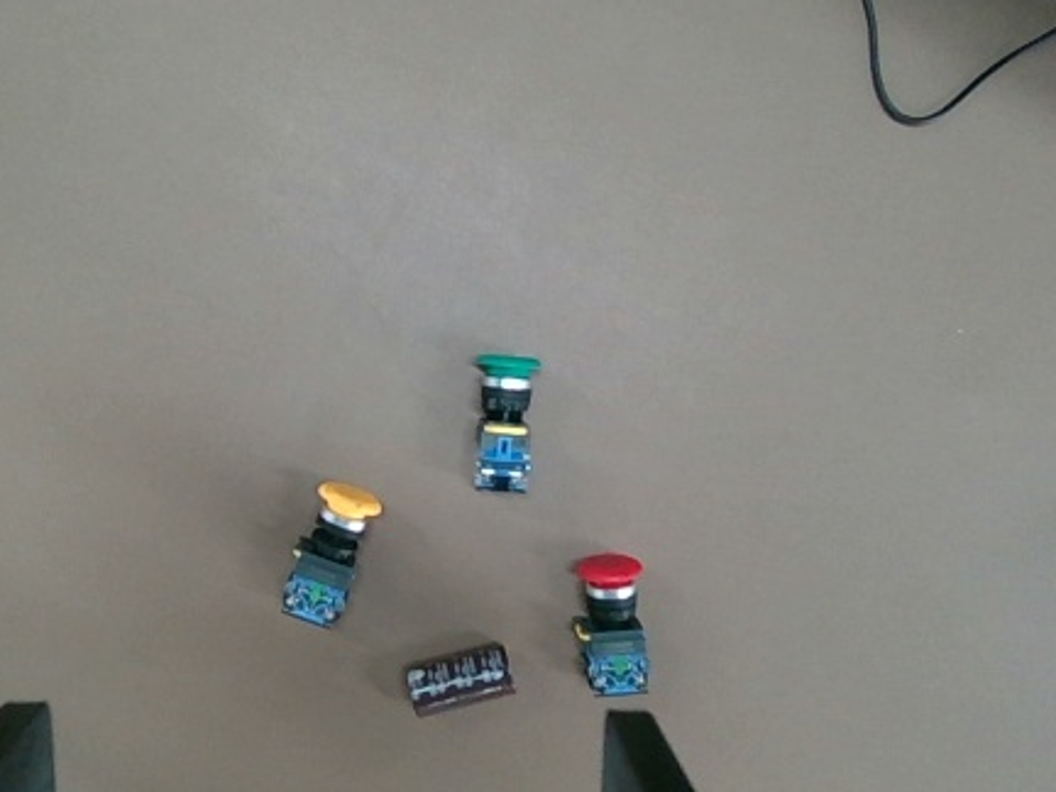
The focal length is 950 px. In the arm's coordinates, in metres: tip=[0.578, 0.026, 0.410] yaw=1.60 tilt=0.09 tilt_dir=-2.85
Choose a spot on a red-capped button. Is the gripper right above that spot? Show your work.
Red-capped button: pixel (602, 570)
Where the gripper would land: (391, 466)
Error right in the picture ≈ 0.123 m
Error up in the picture ≈ -0.060 m
Picture right, in the arm's axes = (cos(yaw), sin(yaw)) = (cos(1.60), sin(1.60)) = (-0.029, 1.000)
Picture up, in the arm's axes = (-sin(yaw), cos(yaw)) = (-1.000, -0.029)
Move = error right * picture right + error up * picture up = 0.123 * (-0.029, 1.000) + (-0.060) * (-1.000, -0.029) = (0.056, 0.125) m
New position = tip + move = (0.578, 0.026) + (0.056, 0.125) = (0.634, 0.151) m
Length of the move = sqrt(0.056^2 + 0.125^2) = 0.137 m
Lined up (within 0.02 m)? 0.137 >= 0.02, so no
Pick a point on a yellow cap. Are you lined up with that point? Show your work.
Yellow cap: pixel (348, 502)
Where the gripper would land: (391, 466)
Error right in the picture ≈ -0.025 m
Error up in the picture ≈ -0.017 m
Picture right, in the arm's axes = (cos(yaw), sin(yaw)) = (cos(1.60), sin(1.60)) = (-0.029, 1.000)
Picture up, in the arm's axes = (-sin(yaw), cos(yaw)) = (-1.000, -0.029)
Move = error right * picture right + error up * picture up = -0.025 * (-0.029, 1.000) + (-0.017) * (-1.000, -0.029) = (0.018, -0.025) m
New position = tip + move = (0.578, 0.026) + (0.018, -0.025) = (0.596, 0.001) m
Length of the move = sqrt(0.018^2 + (-0.025)^2) = 0.031 m
Lined up (within 0.02 m)? 0.031 >= 0.02, so no
